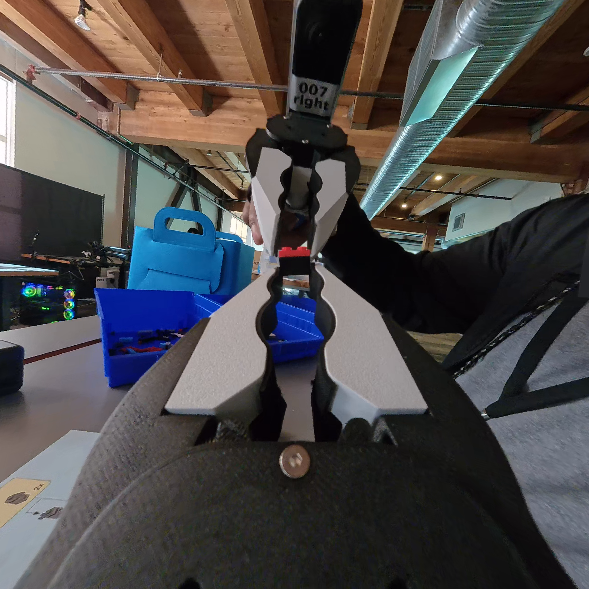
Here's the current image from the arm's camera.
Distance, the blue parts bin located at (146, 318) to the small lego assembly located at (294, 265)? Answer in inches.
23.7 inches
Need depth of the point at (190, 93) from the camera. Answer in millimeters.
3396 millimeters
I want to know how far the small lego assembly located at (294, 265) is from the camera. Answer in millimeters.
125 millimeters
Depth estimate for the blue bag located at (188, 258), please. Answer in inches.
27.7 inches
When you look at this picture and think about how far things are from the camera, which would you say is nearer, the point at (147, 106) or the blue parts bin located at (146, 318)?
the blue parts bin located at (146, 318)
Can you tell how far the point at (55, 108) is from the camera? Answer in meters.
3.449 meters
